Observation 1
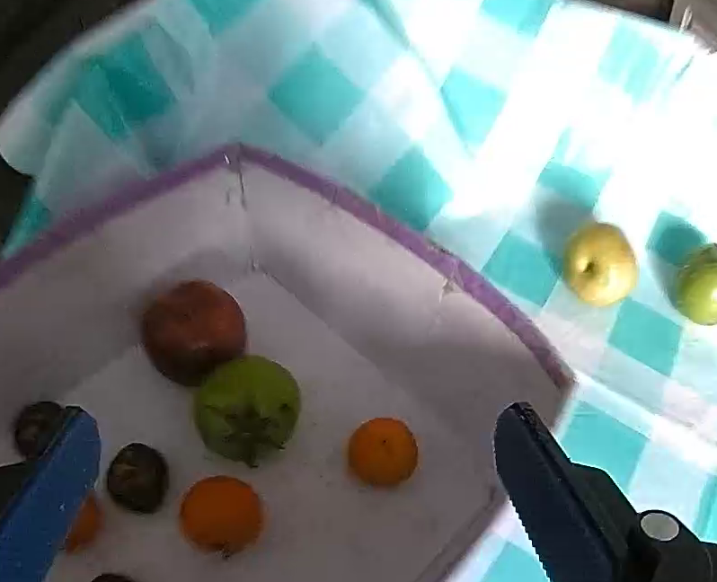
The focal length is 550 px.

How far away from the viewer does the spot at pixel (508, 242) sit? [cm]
44.1 centimeters
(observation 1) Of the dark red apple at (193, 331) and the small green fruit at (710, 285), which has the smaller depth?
the dark red apple
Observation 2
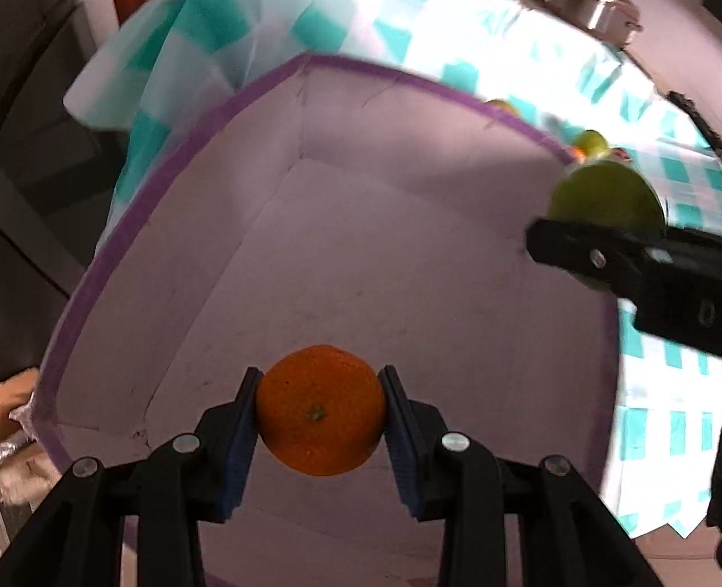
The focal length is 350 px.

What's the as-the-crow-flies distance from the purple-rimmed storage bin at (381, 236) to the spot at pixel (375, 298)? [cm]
5.8 centimeters
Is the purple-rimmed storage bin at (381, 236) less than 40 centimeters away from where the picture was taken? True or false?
true
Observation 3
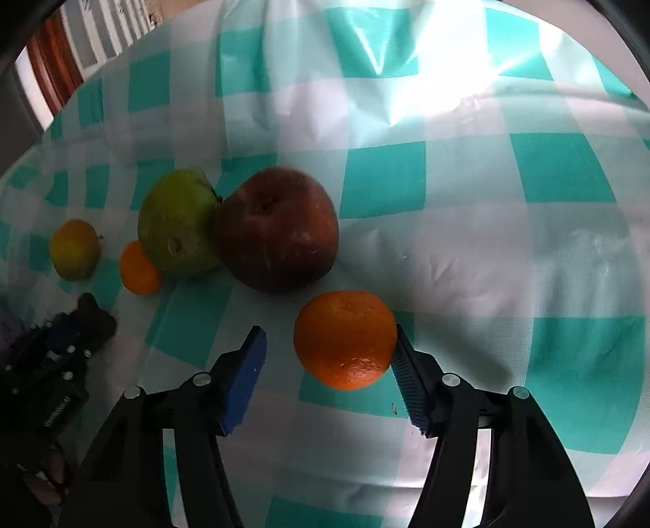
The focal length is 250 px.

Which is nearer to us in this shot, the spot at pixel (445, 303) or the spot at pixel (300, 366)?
the spot at pixel (445, 303)
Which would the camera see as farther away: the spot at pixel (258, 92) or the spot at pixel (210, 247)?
the spot at pixel (258, 92)
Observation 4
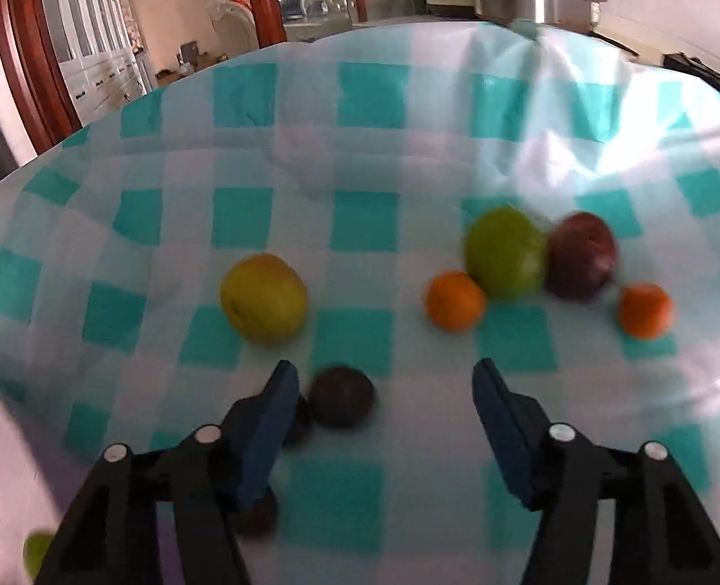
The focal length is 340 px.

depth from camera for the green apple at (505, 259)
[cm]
20.2 centimeters
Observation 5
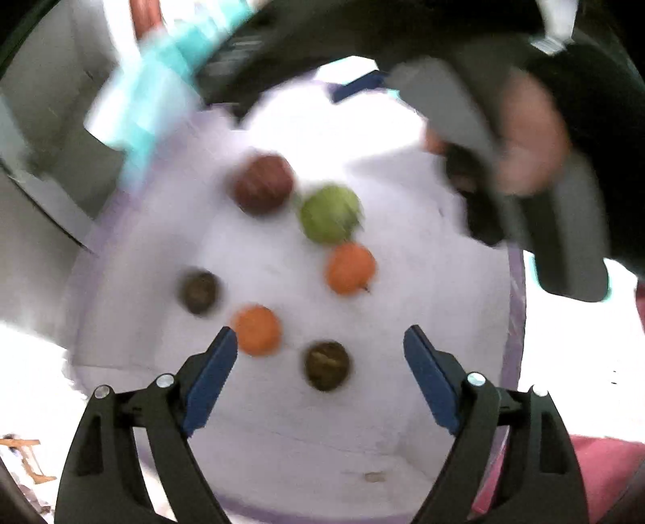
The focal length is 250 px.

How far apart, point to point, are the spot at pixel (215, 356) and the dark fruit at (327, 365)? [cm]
11.2 centimeters
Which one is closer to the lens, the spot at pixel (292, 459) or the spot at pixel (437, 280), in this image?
the spot at pixel (292, 459)
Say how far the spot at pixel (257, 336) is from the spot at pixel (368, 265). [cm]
10.4 centimeters
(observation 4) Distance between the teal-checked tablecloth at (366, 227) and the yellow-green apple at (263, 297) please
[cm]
12.0 centimeters
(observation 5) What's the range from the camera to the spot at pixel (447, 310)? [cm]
21.3 centimeters
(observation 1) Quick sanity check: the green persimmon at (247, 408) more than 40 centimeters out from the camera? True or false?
false
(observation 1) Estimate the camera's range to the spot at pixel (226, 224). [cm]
36.3 centimeters
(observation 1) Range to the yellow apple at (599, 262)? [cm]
37.3 centimeters
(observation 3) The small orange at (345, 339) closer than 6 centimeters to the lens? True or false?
false
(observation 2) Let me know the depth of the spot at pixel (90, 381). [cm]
12.7 centimeters
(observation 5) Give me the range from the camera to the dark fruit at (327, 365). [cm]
18.0 centimeters
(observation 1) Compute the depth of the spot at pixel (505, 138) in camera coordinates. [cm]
46.1 centimeters
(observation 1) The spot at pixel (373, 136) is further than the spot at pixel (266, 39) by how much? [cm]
6.0 centimeters
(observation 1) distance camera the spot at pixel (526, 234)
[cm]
44.5 centimeters
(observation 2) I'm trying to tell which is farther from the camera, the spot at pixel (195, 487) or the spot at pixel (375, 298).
the spot at pixel (375, 298)
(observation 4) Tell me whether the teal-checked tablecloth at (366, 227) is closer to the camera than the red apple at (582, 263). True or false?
false
